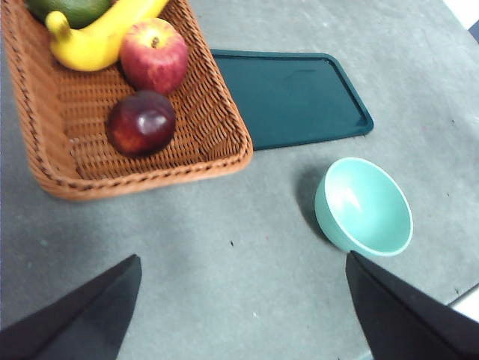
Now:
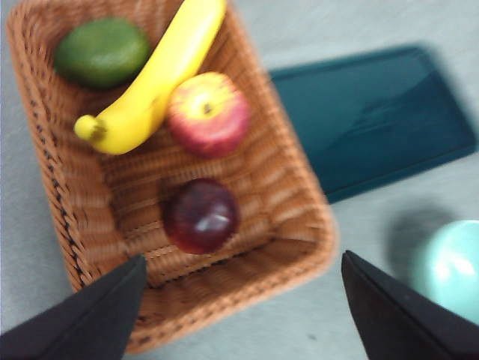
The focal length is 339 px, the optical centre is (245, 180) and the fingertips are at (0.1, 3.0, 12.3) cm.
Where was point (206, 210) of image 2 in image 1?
[148, 107]
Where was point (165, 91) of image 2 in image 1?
[120, 31]
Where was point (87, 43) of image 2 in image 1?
out of view
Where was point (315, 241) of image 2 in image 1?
[234, 151]
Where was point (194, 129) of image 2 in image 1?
[141, 52]
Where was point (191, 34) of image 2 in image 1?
out of view
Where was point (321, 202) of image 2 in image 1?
[241, 123]
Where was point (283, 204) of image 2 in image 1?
[211, 132]
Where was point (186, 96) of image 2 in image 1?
[138, 29]
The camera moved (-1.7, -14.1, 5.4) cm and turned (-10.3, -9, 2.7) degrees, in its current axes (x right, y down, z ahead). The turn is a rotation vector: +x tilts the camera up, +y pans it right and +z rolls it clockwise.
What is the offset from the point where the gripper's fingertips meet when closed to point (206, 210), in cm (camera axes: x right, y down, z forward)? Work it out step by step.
Same point in image 1: (148, 107)
Lens distortion: small
Without the rotation = (148, 107) rotated by (10.3, 9, -2.7) degrees = (195, 47)
Shift in y = 47 - 210 = -163 px
Pixels from centre = 47 - 180 = -133 px
Depth = (focal length * move down - pixels from centre * move ahead) / shift = (339 * (-14.1) - (-133) * 5.4) / (-163) = (-4779.9 - (-718.2)) / (-163) = -4061.7 / (-163) = 24.9 cm
Right of the camera = (x - centre x) * depth / focal length = (206 - 245) * 24.9 / 339 = -2.9 cm
Down from the camera = (y - centre y) * depth / focal length = (210 - 180) * 24.9 / 339 = 2.2 cm
Offset = (right, down, depth) - fingertips = (-2.9, 2.2, 24.9) - (0.1, 3.0, 12.3) = (-3.0, -0.8, 12.6) cm
Would the fingertips close on that exact spot? no
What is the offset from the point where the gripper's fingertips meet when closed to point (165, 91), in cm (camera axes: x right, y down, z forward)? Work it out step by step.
Same point in image 1: (120, 31)
Lens distortion: small
Without the rotation = (120, 31) rotated by (10.3, 9, -2.7) degrees = (160, -34)
Shift in y = -34 - 91 = -125 px
Pixels from centre = -34 - 180 = -214 px
Depth = (focal length * move down - pixels from centre * move ahead) / shift = (339 * (-14.1) - (-214) * 5.4) / (-125) = (-4779.9 - (-1155.6)) / (-125) = -3624.3 / (-125) = 29.0 cm
Right of the camera = (x - centre x) * depth / focal length = (165 - 245) * 29.0 / 339 = -6.8 cm
Down from the camera = (y - centre y) * depth / focal length = (91 - 180) * 29.0 / 339 = -7.6 cm
Offset = (right, down, depth) - fingertips = (-6.8, -7.6, 29.0) - (0.1, 3.0, 12.3) = (-6.9, -10.6, 16.7) cm
Would the fingertips close on that exact spot? no
